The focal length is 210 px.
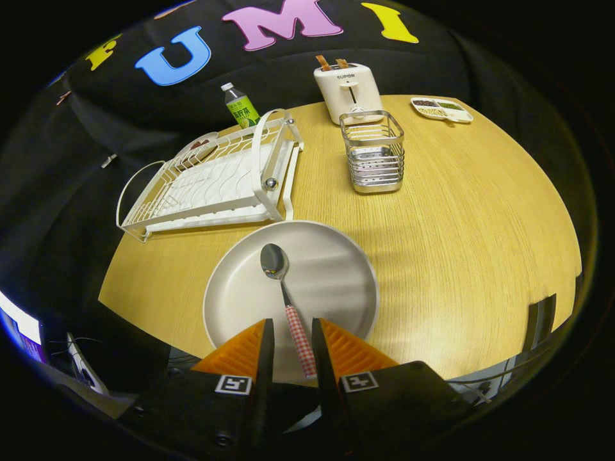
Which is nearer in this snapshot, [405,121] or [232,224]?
[232,224]

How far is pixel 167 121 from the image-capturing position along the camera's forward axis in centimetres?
66.9

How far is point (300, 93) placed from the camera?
24.18 inches

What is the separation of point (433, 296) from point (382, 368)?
14.4 centimetres

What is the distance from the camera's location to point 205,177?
0.480 meters

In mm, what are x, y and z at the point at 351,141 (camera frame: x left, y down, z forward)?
(-51, -115, 215)

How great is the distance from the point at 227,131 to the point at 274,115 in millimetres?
191

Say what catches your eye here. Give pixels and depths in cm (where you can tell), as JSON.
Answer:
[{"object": "green-labelled bottle", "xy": [240, 107], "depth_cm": 43.3}, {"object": "metal wire basket", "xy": [373, 153]}, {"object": "wooden table", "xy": [486, 210]}, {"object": "lit screen", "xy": [15, 320]}, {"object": "white toaster", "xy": [348, 89], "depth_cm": 33.2}, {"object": "small divided snack tray", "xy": [441, 109], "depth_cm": 36.3}]

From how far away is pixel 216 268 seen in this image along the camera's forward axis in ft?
0.832

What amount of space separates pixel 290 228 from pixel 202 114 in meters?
0.798

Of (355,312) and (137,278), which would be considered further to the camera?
(137,278)

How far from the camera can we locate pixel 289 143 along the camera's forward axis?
40.8 centimetres

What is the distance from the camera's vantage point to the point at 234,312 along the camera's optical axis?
0.769 ft

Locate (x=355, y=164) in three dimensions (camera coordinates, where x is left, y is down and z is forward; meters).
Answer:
(-0.064, -0.099, 0.260)

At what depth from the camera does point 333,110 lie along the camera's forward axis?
0.397 m

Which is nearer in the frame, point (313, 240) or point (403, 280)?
point (403, 280)

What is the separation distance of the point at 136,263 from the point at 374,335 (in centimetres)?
53.2

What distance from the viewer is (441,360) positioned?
134mm
